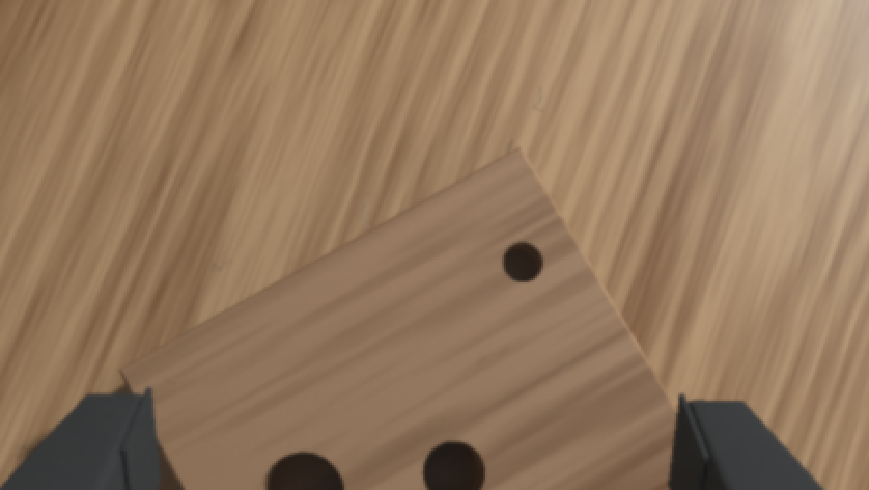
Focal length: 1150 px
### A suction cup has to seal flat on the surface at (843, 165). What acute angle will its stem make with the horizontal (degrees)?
90

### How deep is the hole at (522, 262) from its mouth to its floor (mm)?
7

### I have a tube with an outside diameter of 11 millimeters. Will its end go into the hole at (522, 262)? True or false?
False.

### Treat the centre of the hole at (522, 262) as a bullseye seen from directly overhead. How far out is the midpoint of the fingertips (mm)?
32

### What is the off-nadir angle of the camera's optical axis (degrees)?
10

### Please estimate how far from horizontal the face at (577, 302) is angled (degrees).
0

